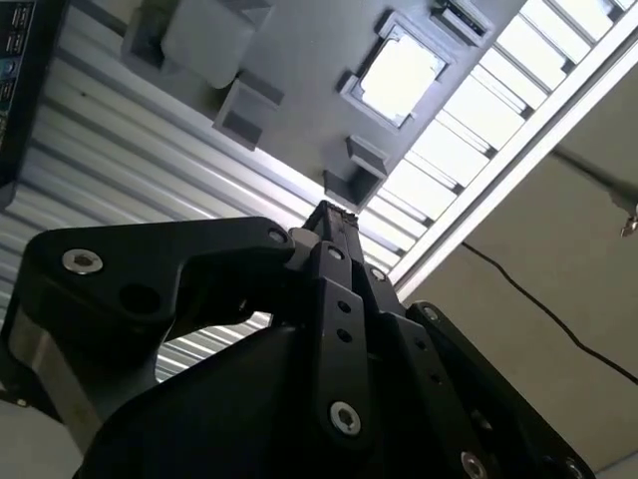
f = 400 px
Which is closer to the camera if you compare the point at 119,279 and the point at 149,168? The closer one is the point at 119,279.
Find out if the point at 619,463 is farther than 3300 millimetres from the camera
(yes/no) no
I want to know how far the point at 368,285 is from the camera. Depth: 115 millimetres.
